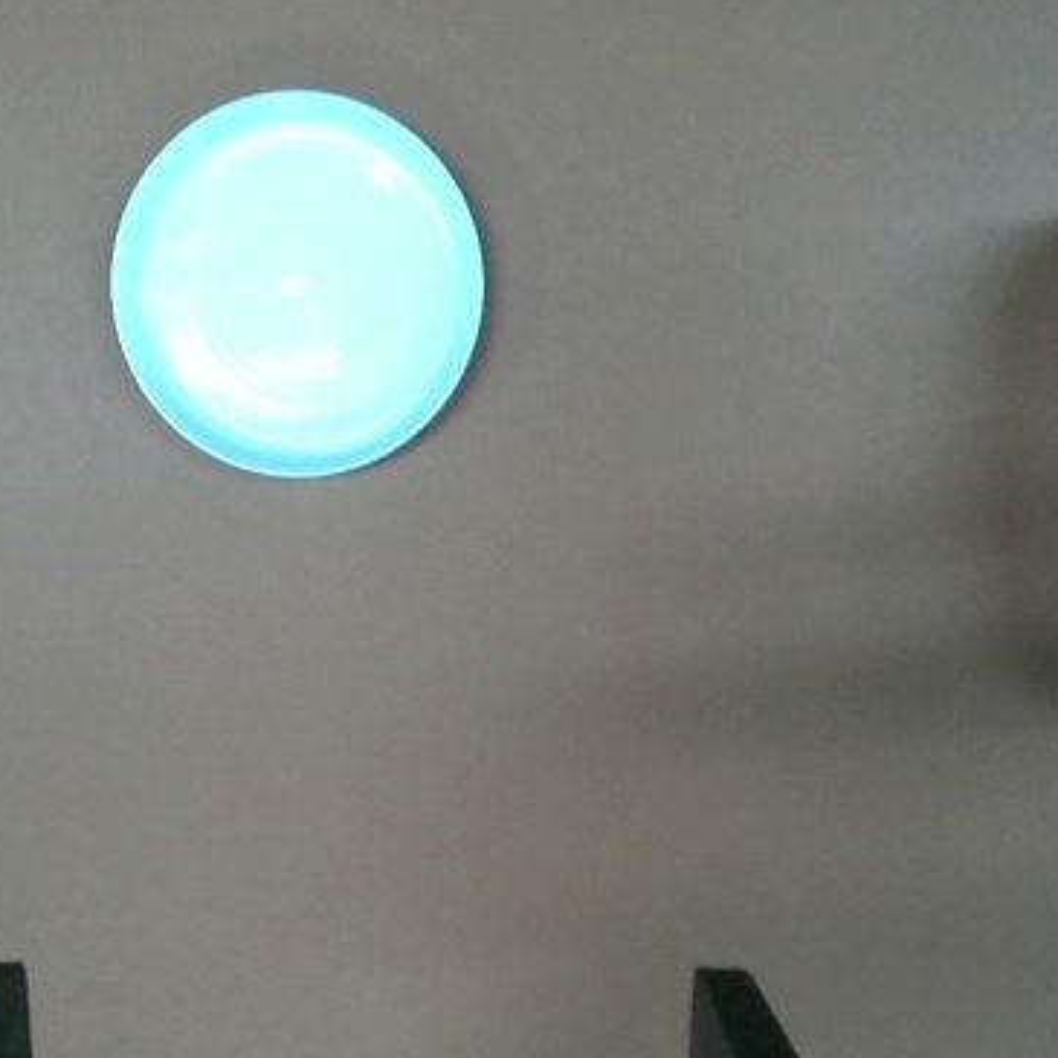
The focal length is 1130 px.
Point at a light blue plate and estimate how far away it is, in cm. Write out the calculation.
Location: (294, 253)
Opposite edges: (163, 149), (430, 415)
Size in the image = sqrt((430 - 163)**2 + (415 - 149)**2) = 377 px
True size ~ 18.4 cm
Distance from the camera = focal length * true size / size in the image = 1130 * 18.4 / 377 = 55.2 cm
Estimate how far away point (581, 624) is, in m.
0.59
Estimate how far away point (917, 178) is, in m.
0.55
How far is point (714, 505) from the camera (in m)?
0.58
